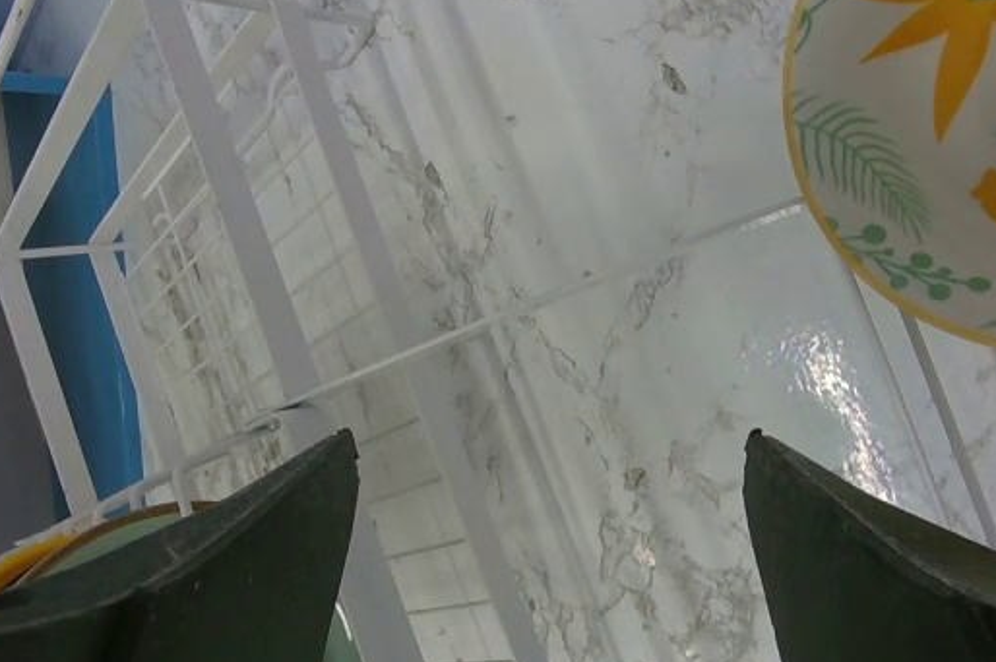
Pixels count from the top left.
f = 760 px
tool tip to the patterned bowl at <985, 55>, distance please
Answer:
~151 mm
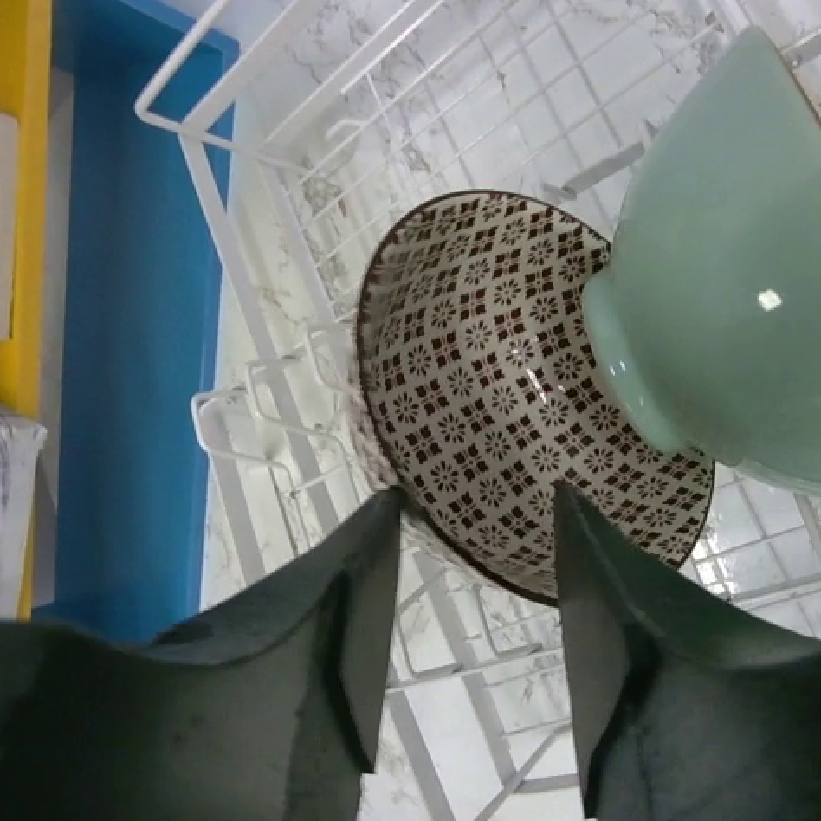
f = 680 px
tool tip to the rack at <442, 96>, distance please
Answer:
~340 mm
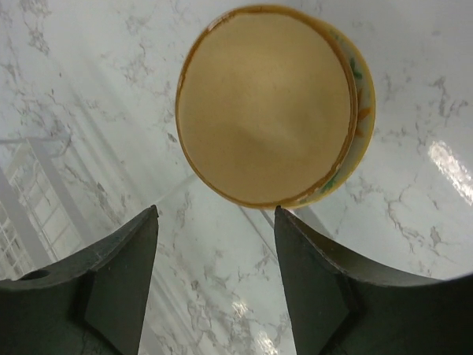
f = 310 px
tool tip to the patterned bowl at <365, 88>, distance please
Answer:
~104 mm
